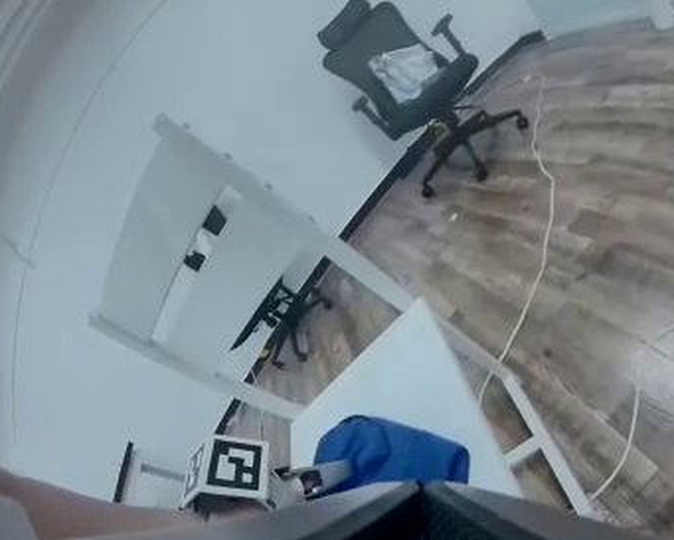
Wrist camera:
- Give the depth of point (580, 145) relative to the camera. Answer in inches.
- It's 35.5 in away.
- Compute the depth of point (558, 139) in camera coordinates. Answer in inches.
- It's about 40.5 in away.
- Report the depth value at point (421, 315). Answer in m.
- 0.426 m or so.
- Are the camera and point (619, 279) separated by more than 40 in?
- No.
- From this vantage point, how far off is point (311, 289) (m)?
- Estimated at 2.397 m.
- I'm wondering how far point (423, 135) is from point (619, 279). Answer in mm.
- I get 2021 mm.
